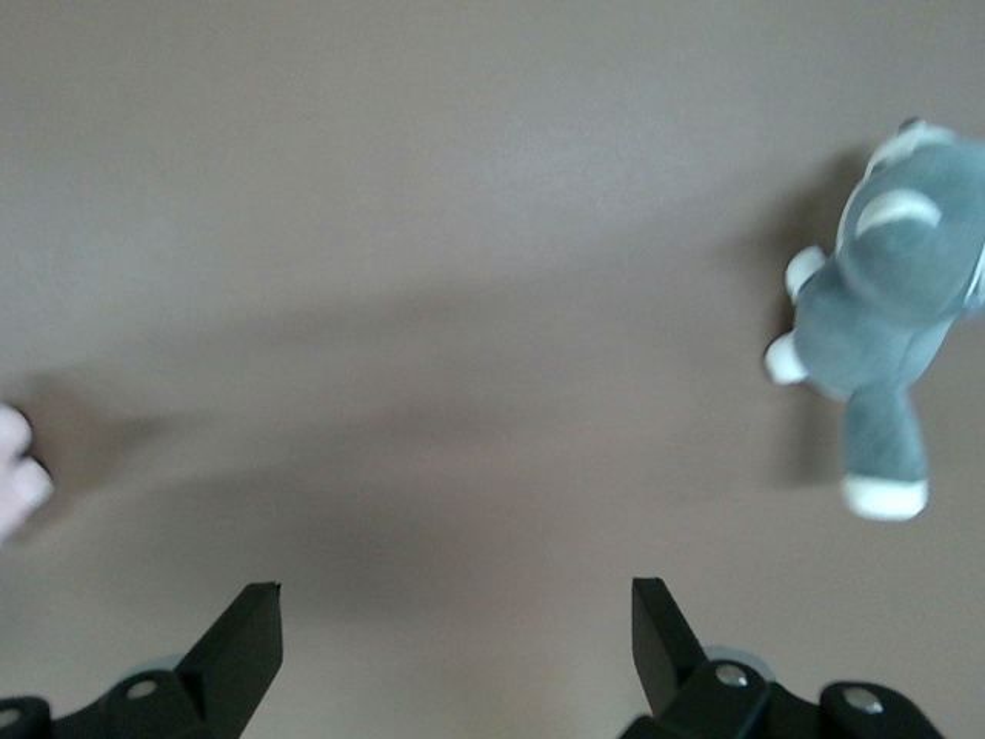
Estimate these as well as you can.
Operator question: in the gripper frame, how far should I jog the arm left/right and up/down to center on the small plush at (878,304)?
Right 27.0 cm; up 7.8 cm.
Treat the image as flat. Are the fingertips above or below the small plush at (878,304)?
Below.
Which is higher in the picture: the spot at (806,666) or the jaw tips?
The jaw tips.
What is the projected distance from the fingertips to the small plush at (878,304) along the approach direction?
About 24.2 cm.
